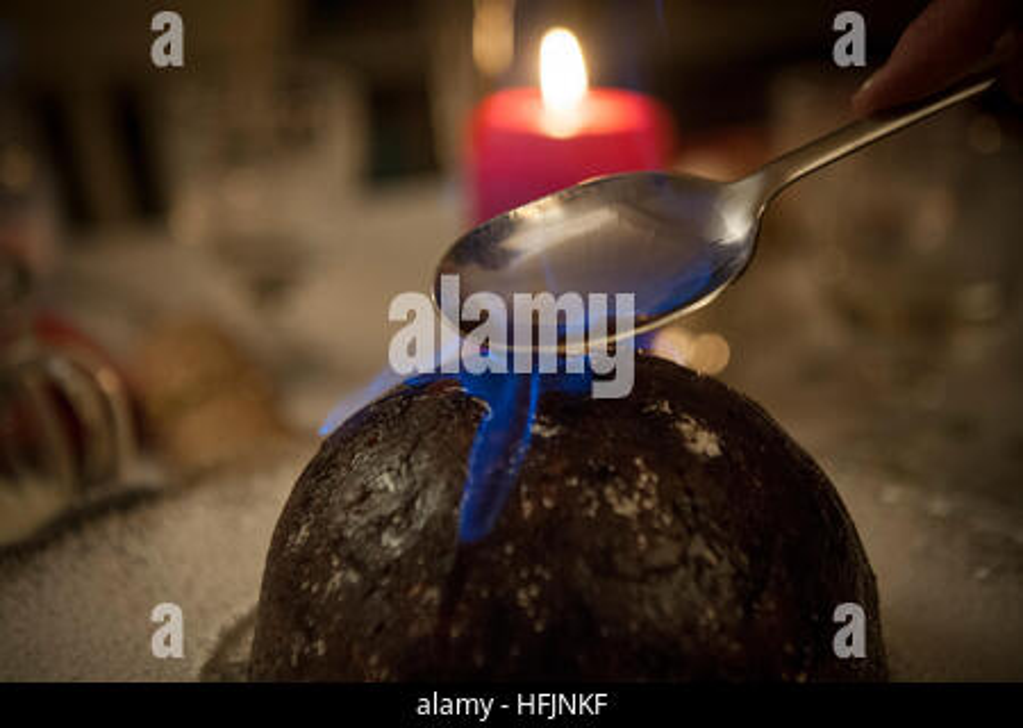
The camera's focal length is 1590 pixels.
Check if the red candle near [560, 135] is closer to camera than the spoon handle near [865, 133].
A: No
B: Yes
A
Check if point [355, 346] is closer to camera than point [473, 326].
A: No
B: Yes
A
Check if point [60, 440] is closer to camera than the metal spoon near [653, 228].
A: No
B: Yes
A
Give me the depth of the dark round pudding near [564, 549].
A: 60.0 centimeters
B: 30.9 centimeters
B
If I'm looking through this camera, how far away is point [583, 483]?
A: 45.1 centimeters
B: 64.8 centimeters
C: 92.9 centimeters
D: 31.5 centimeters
D
